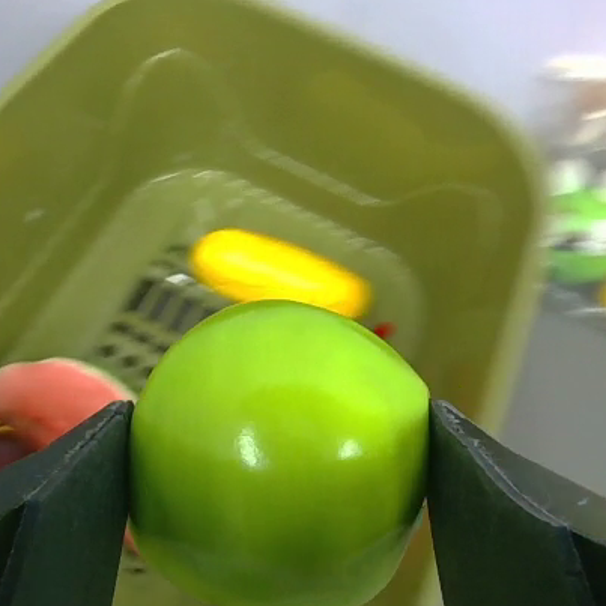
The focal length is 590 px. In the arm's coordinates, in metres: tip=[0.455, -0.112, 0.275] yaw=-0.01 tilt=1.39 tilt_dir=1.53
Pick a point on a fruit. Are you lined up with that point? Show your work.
Fruit: at (281, 415)
Going straight down, the gripper lands at: (277, 416)
Offset right in the image ≈ -0.004 m
Offset up in the image ≈ -0.011 m
Image right, in the arm's axes = (cos(yaw), sin(yaw)) = (cos(-0.01), sin(-0.01)) = (1.000, -0.010)
Image up, in the arm's axes = (-sin(yaw), cos(yaw)) = (0.010, 1.000)
Move = offset right × image right + offset up × image up = -0.004 × (1.000, -0.010) + (-0.011) × (0.010, 1.000) = (-0.004, -0.011) m
Goal = tip + move = (0.455, -0.112) + (-0.004, -0.011) = (0.451, -0.123) m
Length of the move = √((-0.004)² + (-0.011)²) = 0.012 m
Lined up (within 0.02 m)? 0.012 < 0.02, so yes
